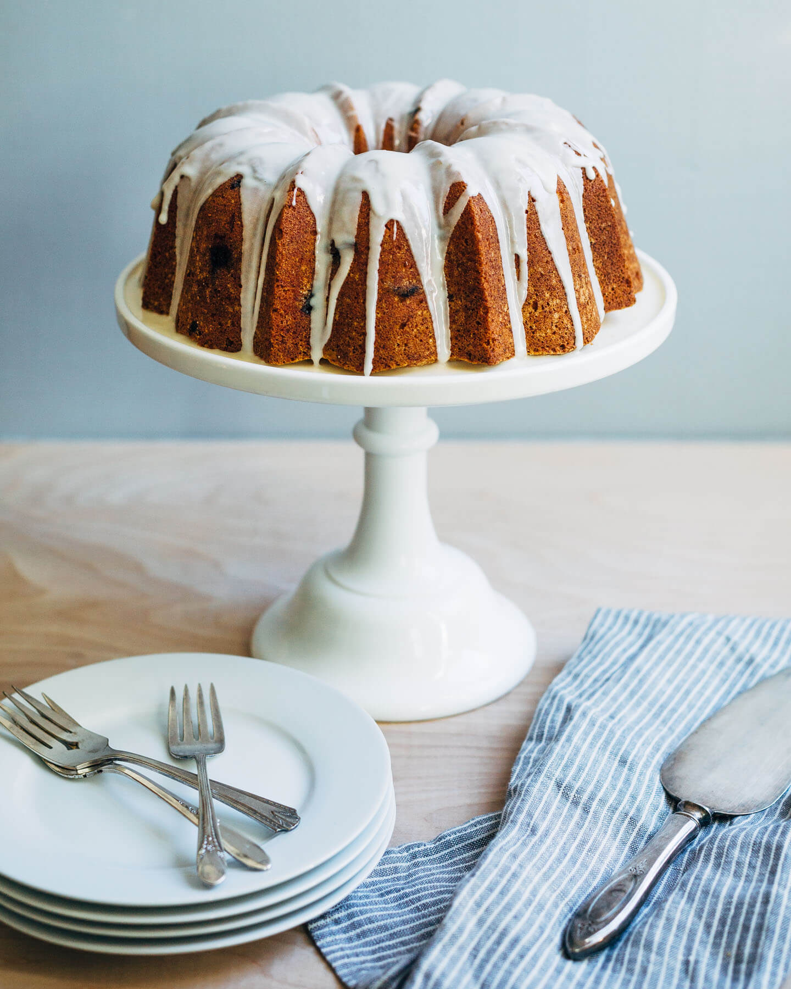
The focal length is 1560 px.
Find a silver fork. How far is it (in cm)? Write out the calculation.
Location: (185, 809)
Edges: (43, 760), (270, 859)
Size in the image = √((270 - 43)² + (859 - 760)²) = 248 px
Actual size ≈ 10.6 cm
Depth = focal length × actual size / size in the image = 1560 × 10.6 / 248 = 66.7 cm
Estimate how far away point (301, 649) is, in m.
0.869
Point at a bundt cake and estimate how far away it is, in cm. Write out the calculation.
Location: (391, 231)
Edges: (154, 231), (625, 227)
Size in the image = √((625 - 154)² + (231 - 227)²) = 471 px
Actual size ≈ 23.2 cm
Depth = focal length × actual size / size in the image = 1560 × 23.2 / 471 = 76.8 cm
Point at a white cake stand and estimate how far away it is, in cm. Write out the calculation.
Location: (396, 554)
Edges: (380, 716), (420, 368)
Size in the image = √((420 - 380)² + (716 - 368)²) = 350 px
Actual size ≈ 19.2 cm
Depth = focal length × actual size / size in the image = 1560 × 19.2 / 350 = 85.6 cm
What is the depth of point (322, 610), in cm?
86.9
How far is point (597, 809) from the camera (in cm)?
73.7
